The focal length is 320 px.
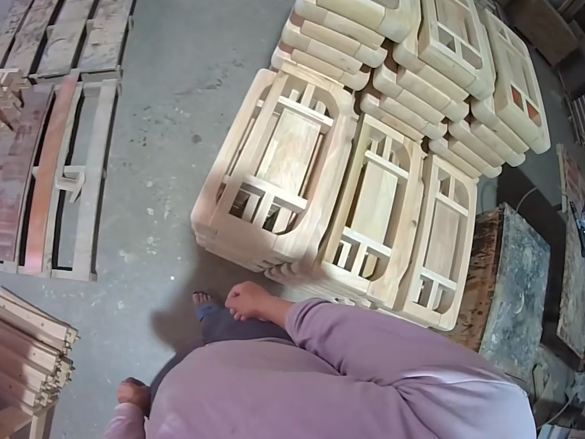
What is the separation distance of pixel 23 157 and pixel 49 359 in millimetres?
889

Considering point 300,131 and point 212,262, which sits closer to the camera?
point 300,131

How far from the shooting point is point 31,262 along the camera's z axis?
967 millimetres

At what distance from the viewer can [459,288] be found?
0.926 m

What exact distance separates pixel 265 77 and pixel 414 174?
1.818 feet

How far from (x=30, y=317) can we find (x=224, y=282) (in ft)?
2.829

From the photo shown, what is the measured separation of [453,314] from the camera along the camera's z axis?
2.953ft

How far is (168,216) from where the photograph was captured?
1.301 m

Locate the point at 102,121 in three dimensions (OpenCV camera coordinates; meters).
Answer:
(-0.817, -0.445, 1.190)

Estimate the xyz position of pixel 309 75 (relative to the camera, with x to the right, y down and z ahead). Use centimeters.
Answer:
(6.8, -42.2, 88.6)

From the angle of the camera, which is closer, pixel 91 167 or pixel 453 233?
pixel 453 233

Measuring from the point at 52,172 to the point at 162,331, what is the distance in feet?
2.732

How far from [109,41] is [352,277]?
1525 mm

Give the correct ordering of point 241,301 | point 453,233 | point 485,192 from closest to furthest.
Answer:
point 241,301
point 453,233
point 485,192

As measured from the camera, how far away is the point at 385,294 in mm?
852

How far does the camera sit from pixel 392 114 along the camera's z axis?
0.933 metres

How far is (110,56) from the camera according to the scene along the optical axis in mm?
1223

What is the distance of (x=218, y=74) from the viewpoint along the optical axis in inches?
59.56

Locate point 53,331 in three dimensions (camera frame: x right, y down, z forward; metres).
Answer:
(-0.940, 0.467, 0.972)

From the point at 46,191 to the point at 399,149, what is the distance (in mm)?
1389

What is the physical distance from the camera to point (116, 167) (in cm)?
126.9

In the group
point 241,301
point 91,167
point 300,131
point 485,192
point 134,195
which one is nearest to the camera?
point 241,301

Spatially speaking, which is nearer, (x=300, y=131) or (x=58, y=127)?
(x=300, y=131)
